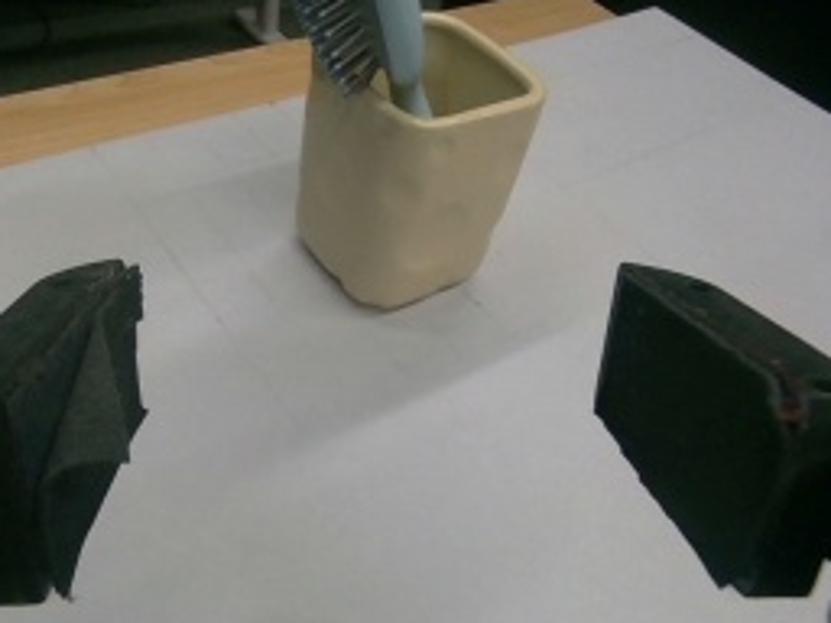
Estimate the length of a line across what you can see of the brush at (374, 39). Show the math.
Real size: about 3.9 cm
Opposite edges: (313, 45), (423, 36)
Apparent size = sqrt((423 - 313)^2 + (45 - 36)^2) = 110 px
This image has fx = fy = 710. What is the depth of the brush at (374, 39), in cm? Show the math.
Depth = focal length * real size / apparent size = 710 * 3.9 / 110 = 25.2 cm
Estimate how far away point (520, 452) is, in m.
0.307
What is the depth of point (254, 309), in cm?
34.0
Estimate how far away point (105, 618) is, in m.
0.240
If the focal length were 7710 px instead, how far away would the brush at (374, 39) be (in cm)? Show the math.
Depth = focal length * real size / apparent size = 7710 * 3.9 / 110 = 273.4 cm
